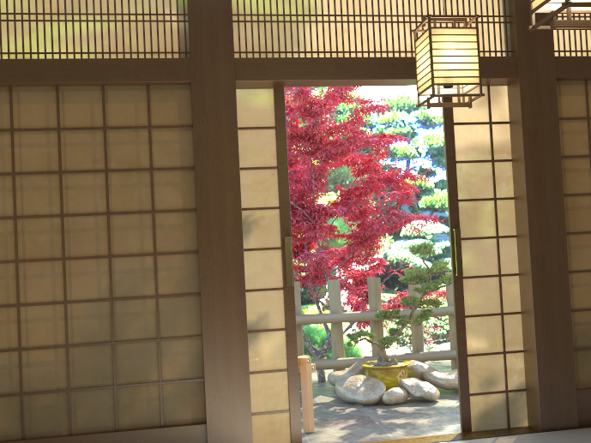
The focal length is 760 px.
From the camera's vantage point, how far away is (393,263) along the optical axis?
438 inches

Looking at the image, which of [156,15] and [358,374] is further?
[358,374]

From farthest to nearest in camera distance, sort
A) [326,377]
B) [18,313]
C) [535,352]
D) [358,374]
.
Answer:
[326,377], [358,374], [535,352], [18,313]

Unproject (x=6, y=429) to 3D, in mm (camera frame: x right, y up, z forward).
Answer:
(-1618, -1169, 4349)

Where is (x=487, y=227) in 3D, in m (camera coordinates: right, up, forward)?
(1.25, -0.04, 4.89)

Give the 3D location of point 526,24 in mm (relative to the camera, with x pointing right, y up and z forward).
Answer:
(1469, 1257, 4780)

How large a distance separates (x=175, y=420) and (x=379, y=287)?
3345 mm

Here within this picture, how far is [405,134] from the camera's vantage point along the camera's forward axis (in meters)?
11.2

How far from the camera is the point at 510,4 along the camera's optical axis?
4834 millimetres

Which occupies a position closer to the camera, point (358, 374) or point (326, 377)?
point (358, 374)

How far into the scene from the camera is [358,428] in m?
5.52

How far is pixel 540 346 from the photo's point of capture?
4.69m

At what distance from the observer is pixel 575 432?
458 centimetres

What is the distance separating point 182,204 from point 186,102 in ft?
2.00

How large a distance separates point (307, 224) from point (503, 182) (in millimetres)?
2929

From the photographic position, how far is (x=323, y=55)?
185 inches

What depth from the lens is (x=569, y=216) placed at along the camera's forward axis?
486 cm

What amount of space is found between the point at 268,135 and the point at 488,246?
1.59 m

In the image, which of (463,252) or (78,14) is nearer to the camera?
(78,14)

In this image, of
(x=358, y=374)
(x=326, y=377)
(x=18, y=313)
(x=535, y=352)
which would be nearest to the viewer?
(x=18, y=313)

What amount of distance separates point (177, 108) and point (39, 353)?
63.6 inches

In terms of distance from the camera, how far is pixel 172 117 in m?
4.55

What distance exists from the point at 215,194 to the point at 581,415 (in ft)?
8.83
